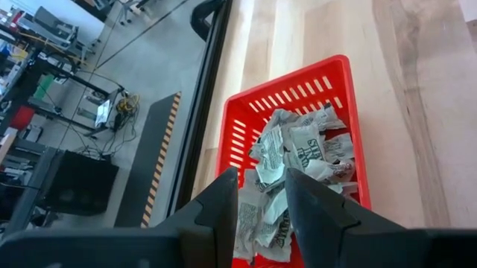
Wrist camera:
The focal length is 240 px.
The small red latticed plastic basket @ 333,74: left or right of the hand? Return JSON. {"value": "right"}
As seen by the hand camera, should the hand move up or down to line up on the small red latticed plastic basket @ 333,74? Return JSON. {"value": "up"}
